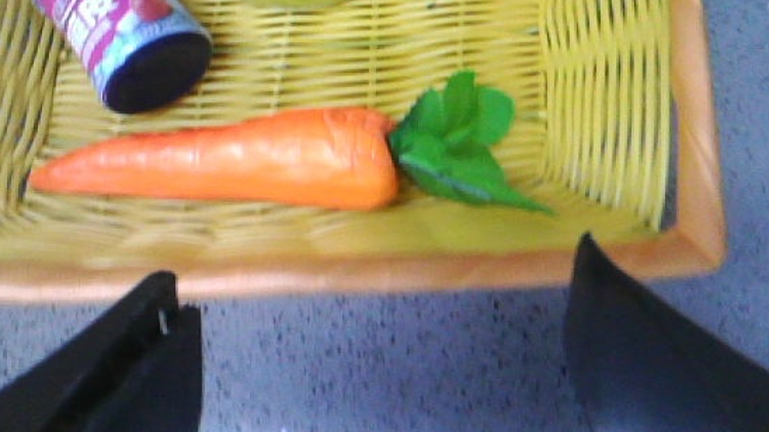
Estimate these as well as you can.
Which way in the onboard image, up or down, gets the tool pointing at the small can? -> up
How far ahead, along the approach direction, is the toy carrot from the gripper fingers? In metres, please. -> 0.134 m
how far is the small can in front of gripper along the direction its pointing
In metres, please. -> 0.162 m
